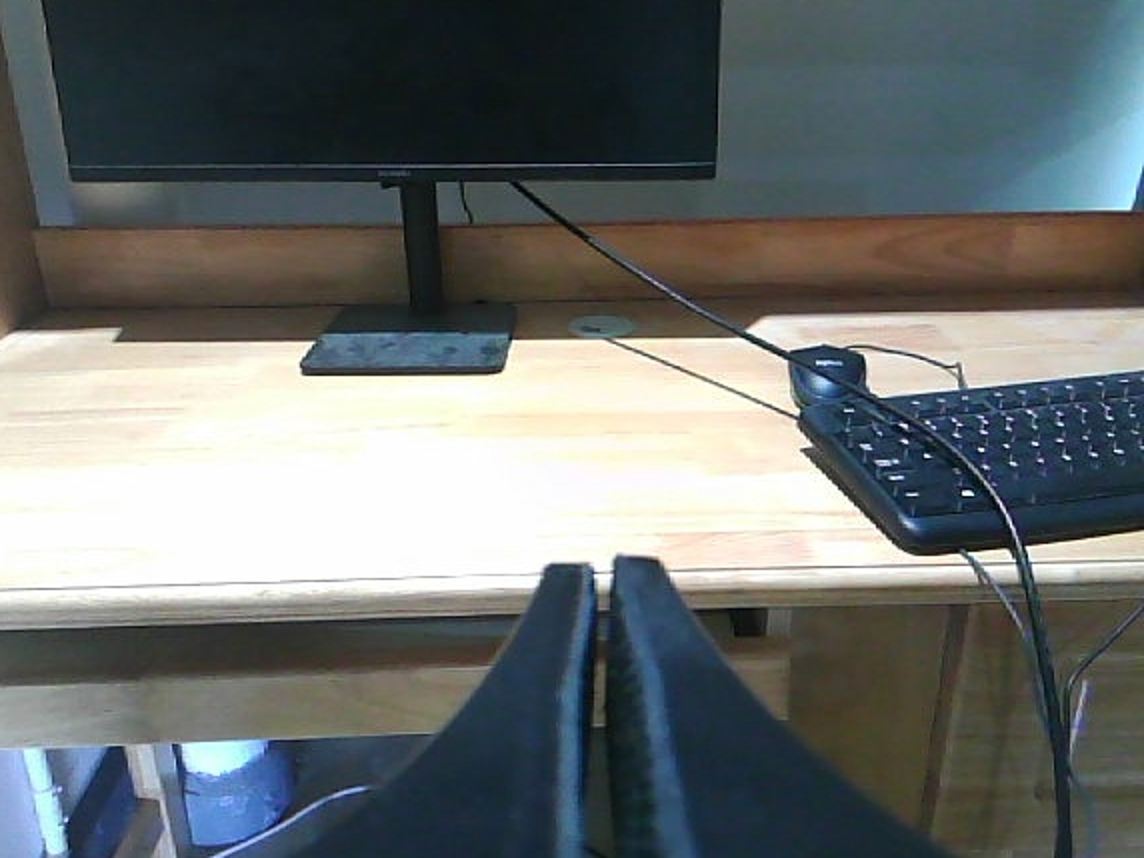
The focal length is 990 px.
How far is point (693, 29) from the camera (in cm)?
80.5
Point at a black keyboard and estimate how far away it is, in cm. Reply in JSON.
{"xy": [1041, 449], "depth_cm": 63.3}
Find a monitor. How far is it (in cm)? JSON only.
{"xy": [377, 59], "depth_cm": 79.9}
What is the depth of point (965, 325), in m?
0.95
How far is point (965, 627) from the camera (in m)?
0.59
